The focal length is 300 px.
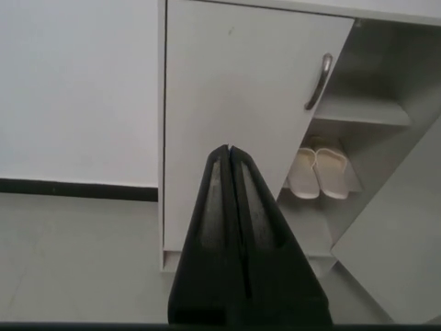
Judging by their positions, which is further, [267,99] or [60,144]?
[60,144]

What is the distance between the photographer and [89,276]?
0.694 m

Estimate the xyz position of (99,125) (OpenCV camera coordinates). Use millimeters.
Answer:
(-274, -91, 672)

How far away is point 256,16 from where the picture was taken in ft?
1.004

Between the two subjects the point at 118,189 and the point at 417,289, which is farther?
the point at 118,189

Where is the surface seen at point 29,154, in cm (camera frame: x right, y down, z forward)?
(-47.3, -2.6, 72.4)

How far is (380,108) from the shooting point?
52.2cm

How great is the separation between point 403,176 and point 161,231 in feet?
1.414

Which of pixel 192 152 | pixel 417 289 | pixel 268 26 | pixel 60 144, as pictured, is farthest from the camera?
pixel 60 144

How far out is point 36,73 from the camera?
1.891ft

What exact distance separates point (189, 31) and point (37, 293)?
2.176 feet

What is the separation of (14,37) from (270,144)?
49.2 cm

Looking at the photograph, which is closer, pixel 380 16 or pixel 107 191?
pixel 380 16

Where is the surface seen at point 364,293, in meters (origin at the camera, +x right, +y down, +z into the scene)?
(0.362, 0.324, 0.777)

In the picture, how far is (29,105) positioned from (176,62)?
1.527 feet

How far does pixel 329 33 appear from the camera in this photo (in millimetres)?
326

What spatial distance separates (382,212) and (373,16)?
1.202 feet

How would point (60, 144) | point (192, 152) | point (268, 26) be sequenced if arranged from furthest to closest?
1. point (60, 144)
2. point (192, 152)
3. point (268, 26)

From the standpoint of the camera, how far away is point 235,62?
33.8 cm

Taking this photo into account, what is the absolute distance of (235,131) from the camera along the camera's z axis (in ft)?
1.347

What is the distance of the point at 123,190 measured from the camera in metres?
0.822

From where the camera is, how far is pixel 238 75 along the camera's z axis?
350 mm

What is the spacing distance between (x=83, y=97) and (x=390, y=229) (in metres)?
0.649
